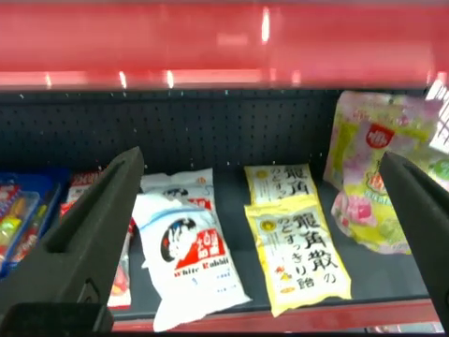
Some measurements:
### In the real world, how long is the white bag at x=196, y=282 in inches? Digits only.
6.7

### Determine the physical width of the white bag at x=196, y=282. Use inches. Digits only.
4.2

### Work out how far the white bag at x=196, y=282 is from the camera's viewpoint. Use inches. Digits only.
14.8

